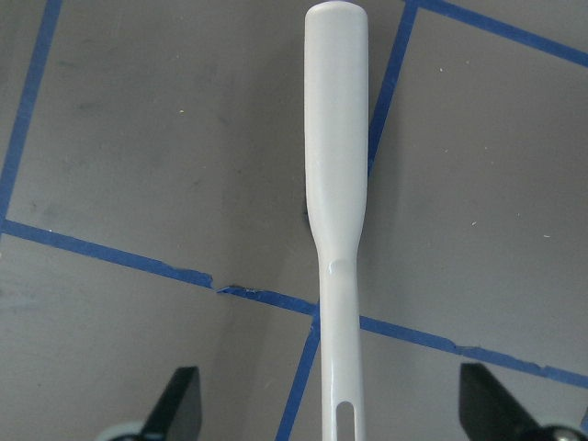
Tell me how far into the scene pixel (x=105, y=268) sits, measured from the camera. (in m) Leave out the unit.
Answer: 0.304
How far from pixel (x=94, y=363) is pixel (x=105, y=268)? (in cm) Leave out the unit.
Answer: 7.0
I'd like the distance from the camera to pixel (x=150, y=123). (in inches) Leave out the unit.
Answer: 11.7
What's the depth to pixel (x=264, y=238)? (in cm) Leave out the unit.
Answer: 31.1
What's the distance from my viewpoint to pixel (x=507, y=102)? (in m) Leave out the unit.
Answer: 0.316
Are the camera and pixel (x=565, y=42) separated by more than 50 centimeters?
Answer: no
